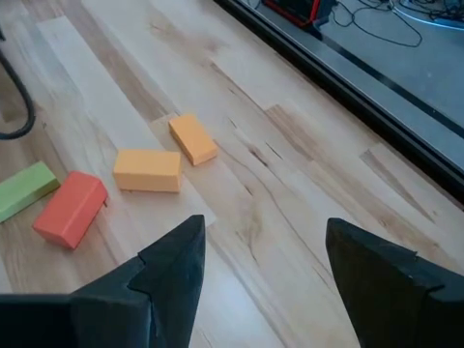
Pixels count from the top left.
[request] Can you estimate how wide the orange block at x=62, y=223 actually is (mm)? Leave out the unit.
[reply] 39
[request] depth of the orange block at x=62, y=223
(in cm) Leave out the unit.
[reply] 25.8
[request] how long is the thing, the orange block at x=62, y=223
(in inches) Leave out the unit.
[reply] 2.5
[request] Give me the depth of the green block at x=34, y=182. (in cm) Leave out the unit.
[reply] 29.4
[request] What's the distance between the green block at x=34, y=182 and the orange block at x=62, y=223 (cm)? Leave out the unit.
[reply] 6.9
